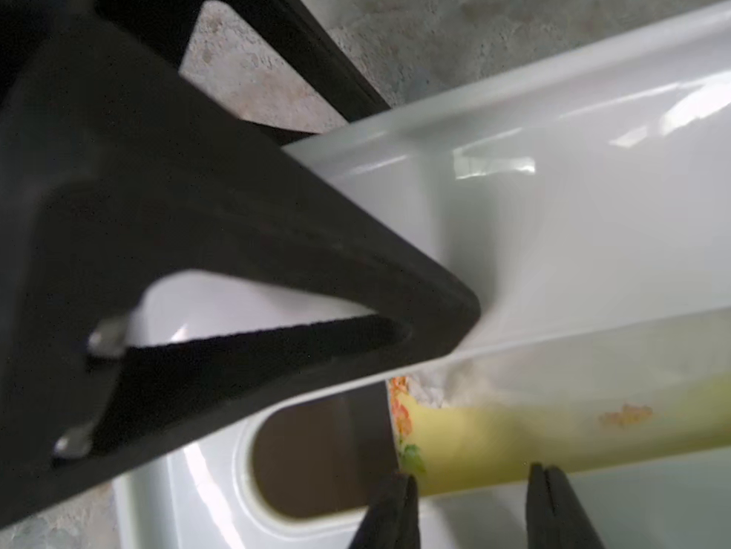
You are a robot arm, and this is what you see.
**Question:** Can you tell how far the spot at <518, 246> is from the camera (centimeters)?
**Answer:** Estimated at 10 centimeters.

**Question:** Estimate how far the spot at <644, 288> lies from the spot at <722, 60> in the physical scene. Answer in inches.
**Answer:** That's roughly 2 inches.

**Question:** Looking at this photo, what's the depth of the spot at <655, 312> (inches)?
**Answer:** Its depth is about 4 inches.

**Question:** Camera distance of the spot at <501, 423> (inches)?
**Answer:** Its depth is about 5 inches.

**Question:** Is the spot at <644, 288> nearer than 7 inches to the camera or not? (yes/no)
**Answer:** yes

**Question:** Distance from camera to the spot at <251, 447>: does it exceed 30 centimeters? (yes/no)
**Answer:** no

